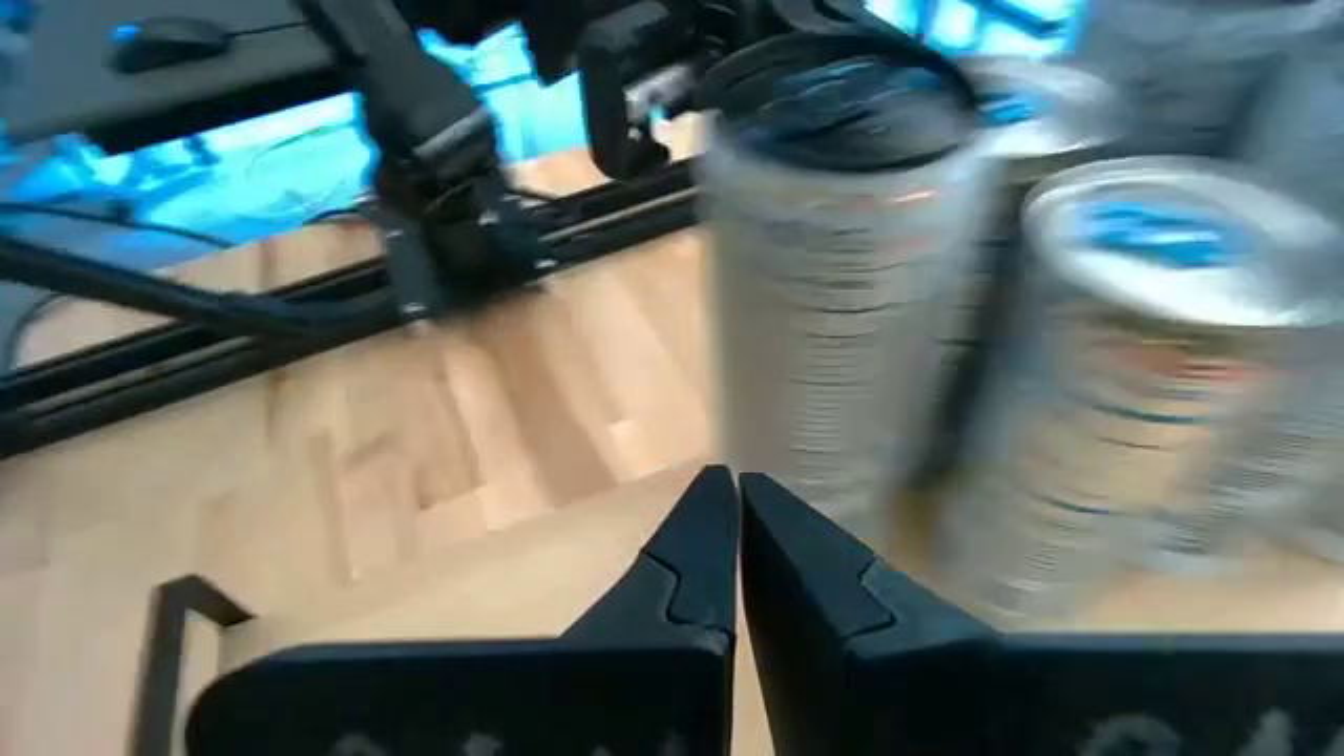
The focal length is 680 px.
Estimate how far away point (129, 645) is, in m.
0.382
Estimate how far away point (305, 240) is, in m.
0.632
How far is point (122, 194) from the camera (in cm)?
233.8
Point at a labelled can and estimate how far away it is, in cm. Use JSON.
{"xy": [885, 114], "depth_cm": 12.7}
